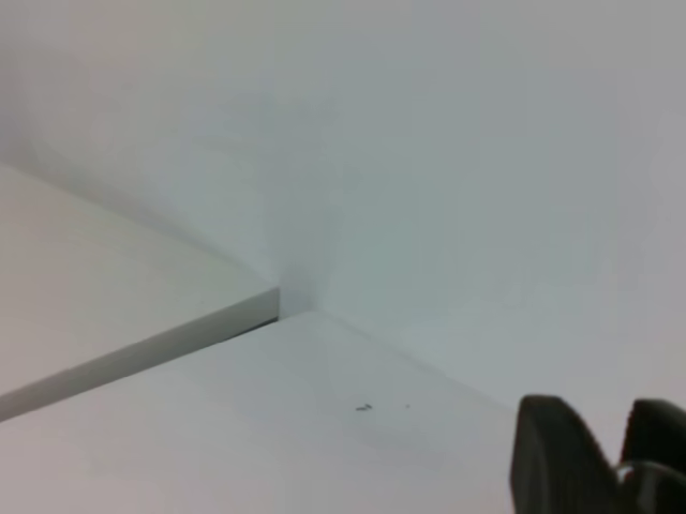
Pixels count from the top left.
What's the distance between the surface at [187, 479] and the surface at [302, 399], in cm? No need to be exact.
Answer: 11
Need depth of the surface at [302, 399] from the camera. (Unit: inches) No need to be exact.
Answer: 19
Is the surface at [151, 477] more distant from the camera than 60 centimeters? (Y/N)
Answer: N.
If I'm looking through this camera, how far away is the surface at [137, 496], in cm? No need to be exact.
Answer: 38
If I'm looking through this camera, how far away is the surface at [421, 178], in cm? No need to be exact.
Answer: 47
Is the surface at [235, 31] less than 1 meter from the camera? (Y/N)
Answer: Y.
